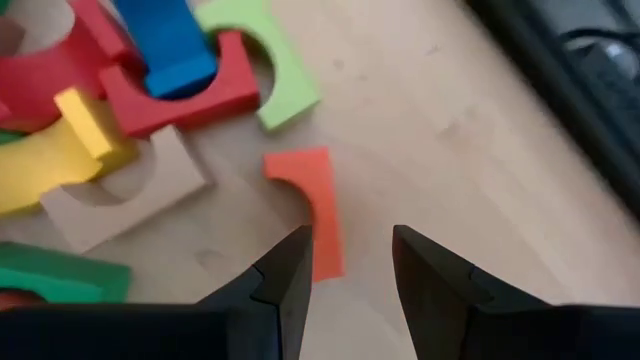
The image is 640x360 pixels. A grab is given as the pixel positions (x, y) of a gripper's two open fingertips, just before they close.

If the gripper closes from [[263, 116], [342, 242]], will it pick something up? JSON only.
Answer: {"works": false, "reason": "finger_hits_object"}

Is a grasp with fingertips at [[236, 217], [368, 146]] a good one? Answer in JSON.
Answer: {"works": true}

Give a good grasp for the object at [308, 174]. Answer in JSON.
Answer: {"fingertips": [[236, 161], [362, 247]]}

